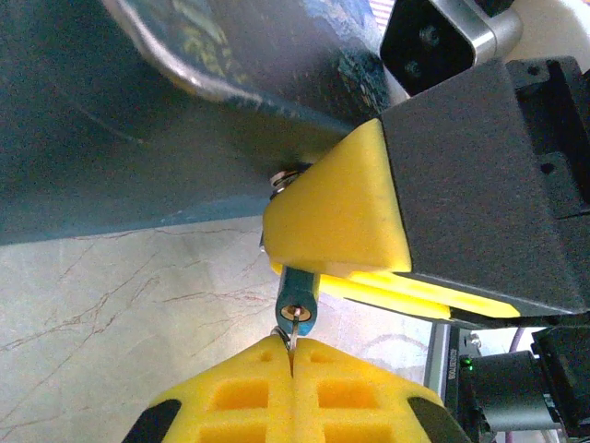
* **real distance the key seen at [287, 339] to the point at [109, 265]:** 5.7 centimeters
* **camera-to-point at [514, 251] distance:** 7.0 centimeters
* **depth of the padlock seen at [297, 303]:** 9.6 centimeters
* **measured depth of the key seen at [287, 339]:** 9.0 centimeters
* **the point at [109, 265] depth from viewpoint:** 10.5 centimeters
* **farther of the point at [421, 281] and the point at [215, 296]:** The point at [215, 296]
